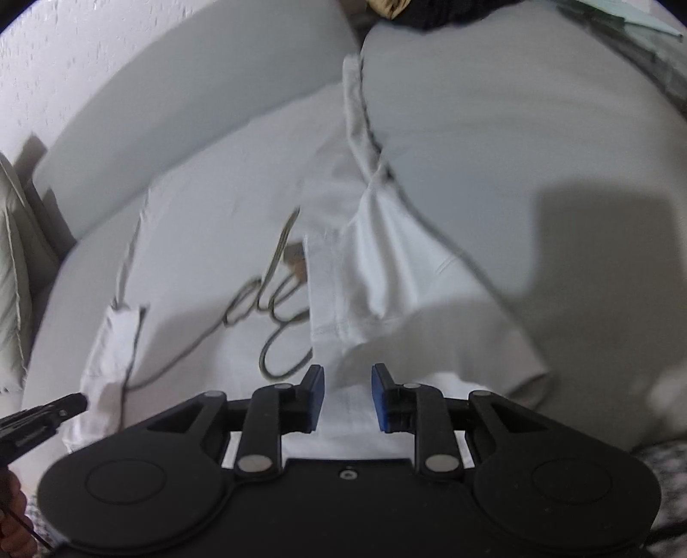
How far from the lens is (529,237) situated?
0.148 meters

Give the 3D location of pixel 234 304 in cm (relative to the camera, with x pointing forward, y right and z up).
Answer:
(25.1, -9.7, -0.7)

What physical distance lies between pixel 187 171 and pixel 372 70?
1.063 ft

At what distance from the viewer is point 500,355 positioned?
0.442ft

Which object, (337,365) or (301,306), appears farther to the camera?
(301,306)

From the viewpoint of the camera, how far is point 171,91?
0.402 metres

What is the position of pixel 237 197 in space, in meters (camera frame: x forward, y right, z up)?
(0.336, -0.130, 0.114)

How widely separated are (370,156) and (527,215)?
0.549 feet

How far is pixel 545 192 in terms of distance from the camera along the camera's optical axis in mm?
149

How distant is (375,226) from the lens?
0.211m

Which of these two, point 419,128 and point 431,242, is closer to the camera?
point 431,242

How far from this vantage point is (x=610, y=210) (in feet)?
0.402

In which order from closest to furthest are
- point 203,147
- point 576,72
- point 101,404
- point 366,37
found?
1. point 576,72
2. point 101,404
3. point 366,37
4. point 203,147

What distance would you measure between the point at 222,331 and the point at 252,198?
6.17 inches

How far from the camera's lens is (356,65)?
0.382 meters

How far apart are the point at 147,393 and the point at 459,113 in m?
0.359

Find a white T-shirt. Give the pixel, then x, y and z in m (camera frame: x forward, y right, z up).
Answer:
[206, 222], at (0.334, -0.167, 0.085)

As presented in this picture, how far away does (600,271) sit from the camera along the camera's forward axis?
0.391 feet
